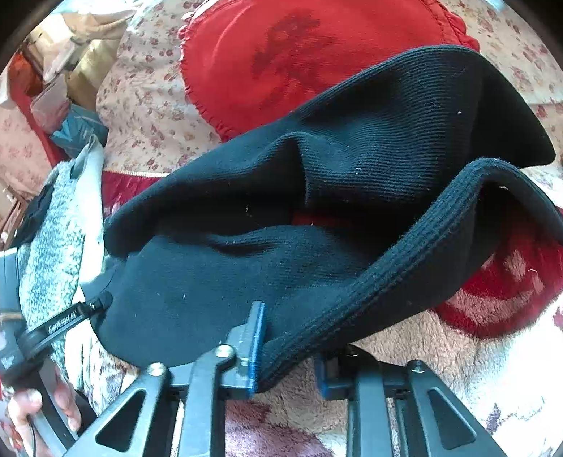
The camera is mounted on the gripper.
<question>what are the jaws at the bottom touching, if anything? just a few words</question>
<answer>the dark ribbed fabric, it seems</answer>
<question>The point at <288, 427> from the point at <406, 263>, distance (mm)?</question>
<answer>about 104 mm</answer>
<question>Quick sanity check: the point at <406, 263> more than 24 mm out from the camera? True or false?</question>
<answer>true</answer>
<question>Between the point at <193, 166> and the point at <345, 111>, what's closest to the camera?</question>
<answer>the point at <345, 111></answer>
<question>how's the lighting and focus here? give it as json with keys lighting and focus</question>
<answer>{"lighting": "bright enough to see clearly", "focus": "mostly sharp"}</answer>
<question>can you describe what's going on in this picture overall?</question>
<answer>a dark ribbed piece of fabric is bunched up and draped over a patterned surface with red and pale areas, and a round red cushion-like thing sits behind it. black gripper jaws reach in from the bottom, and on the left there's a hand near another black device. the curved dark edges around the frame suggest a wide-angle lens.</answer>
